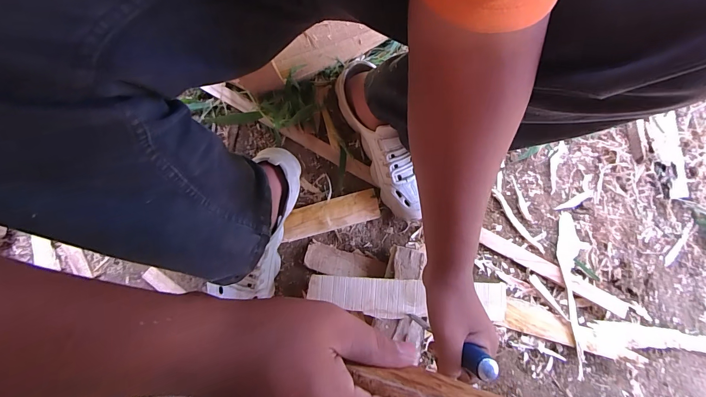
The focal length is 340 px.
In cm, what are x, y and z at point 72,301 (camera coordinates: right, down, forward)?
(-12.9, 4.7, 15.6)

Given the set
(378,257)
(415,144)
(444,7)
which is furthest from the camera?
(378,257)

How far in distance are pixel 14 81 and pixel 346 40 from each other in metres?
0.52

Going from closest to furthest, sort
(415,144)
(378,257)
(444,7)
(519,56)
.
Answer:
(444,7) < (519,56) < (415,144) < (378,257)

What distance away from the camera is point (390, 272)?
0.56 meters

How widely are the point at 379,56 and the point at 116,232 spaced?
51.7 cm

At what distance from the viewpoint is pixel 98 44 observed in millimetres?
189

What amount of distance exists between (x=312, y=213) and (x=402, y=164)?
17.6cm

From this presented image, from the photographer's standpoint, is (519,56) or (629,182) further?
(629,182)

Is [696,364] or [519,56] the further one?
[696,364]

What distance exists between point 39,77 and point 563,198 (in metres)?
0.72

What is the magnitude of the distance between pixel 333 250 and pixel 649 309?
0.61 metres

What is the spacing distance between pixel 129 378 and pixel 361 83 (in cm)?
47.7

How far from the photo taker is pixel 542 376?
587 millimetres

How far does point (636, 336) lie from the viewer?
0.61 meters

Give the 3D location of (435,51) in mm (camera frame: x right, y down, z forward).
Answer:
(59, -106, 244)

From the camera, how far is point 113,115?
0.20 m

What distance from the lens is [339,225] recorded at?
0.59 m

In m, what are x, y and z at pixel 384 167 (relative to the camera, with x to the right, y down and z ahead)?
(0.051, -0.050, 0.546)

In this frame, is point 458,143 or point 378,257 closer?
point 458,143

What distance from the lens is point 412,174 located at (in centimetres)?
55.4

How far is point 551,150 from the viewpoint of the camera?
2.059 feet

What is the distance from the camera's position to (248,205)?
0.44 m
